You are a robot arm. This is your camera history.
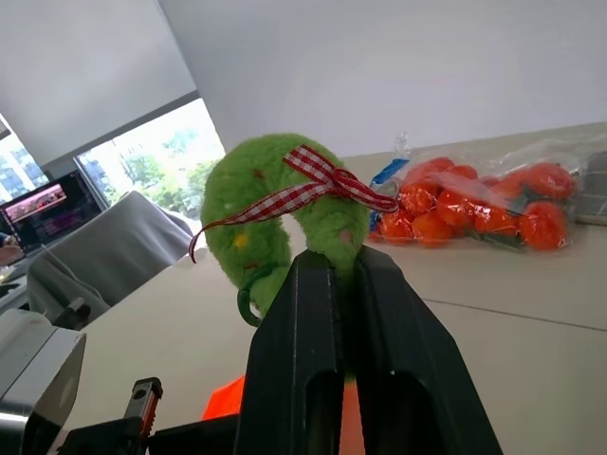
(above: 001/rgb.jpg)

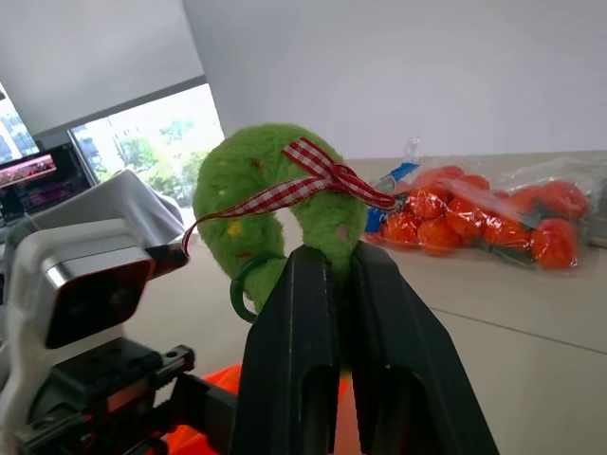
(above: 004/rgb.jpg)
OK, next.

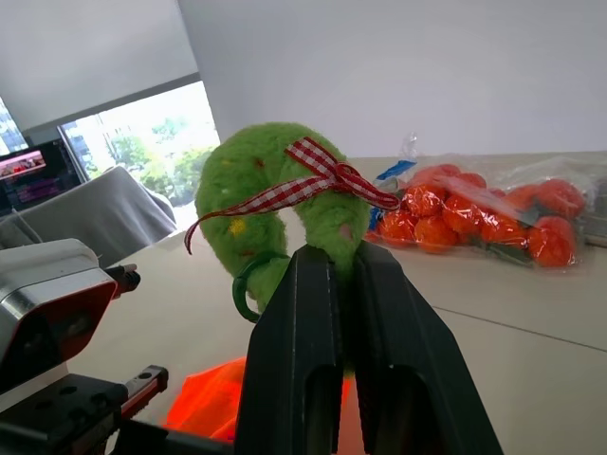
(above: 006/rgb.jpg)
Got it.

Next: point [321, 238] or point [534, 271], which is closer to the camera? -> point [321, 238]
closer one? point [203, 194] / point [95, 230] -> point [203, 194]
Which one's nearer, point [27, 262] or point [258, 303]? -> point [258, 303]
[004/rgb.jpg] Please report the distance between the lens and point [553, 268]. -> 310 millimeters
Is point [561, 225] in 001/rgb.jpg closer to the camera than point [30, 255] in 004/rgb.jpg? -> no
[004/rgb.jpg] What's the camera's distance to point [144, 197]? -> 1112 millimeters
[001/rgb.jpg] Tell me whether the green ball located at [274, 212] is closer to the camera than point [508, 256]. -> yes
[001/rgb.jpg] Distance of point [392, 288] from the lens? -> 74 millimeters
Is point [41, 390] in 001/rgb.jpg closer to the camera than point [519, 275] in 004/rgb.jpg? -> yes
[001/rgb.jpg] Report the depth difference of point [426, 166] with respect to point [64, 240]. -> -457 millimeters
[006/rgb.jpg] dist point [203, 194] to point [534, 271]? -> 303 millimeters
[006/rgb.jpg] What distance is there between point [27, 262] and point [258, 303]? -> 86 millimeters
